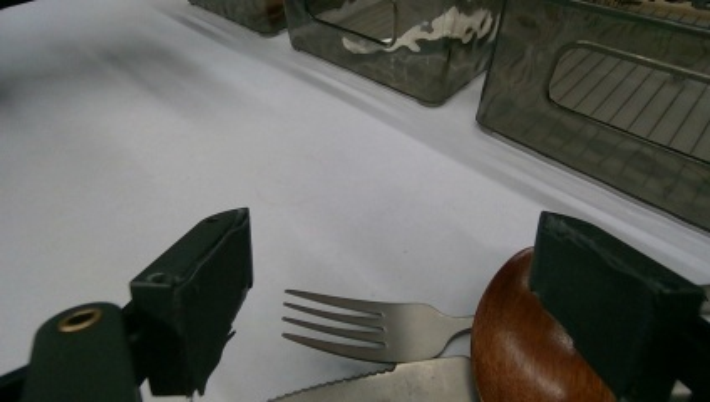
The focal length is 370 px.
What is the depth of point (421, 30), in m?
0.20
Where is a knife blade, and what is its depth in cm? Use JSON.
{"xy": [429, 381], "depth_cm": 12.5}
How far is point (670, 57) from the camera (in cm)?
13.4
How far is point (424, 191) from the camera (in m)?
0.19
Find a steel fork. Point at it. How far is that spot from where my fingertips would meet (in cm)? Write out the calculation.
Where the fingertips would meet: pixel (383, 222), depth ~ 11.2 cm
Steel fork: pixel (407, 332), depth ~ 13.7 cm
Ahead = object depth - fingertip depth = 13.7 - 11.2 = 2.5 cm
Right of the fingertips ~ 1.1 cm
Down from the fingertips ~ 4.3 cm
Distance = sqrt(ahead**2 + right**2 + down**2) = sqrt(2.5**2 + 1.1**2 + 4.3**2) = 5.1 cm
